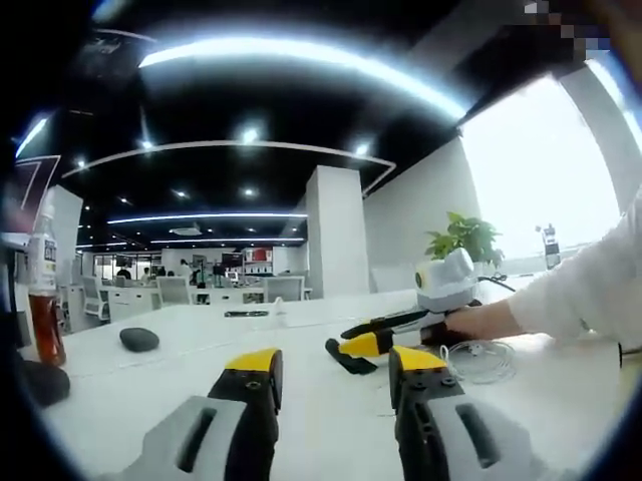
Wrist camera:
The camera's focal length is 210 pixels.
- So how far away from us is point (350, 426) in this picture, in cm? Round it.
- 12 cm
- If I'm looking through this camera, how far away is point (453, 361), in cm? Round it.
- 20 cm
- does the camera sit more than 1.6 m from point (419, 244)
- yes
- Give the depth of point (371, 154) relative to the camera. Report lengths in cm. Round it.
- 290 cm
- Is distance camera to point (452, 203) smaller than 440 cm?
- yes
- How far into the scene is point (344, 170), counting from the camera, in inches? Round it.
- 119 in
